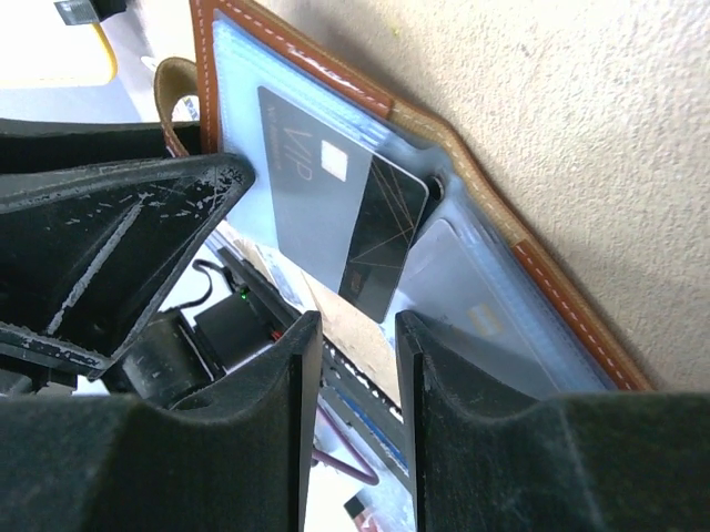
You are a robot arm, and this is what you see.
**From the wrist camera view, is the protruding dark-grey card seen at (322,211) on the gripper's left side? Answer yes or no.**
yes

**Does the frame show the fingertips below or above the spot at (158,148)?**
below

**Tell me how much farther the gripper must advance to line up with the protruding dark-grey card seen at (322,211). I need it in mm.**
20

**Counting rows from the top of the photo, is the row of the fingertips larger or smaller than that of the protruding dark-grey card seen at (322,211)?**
larger

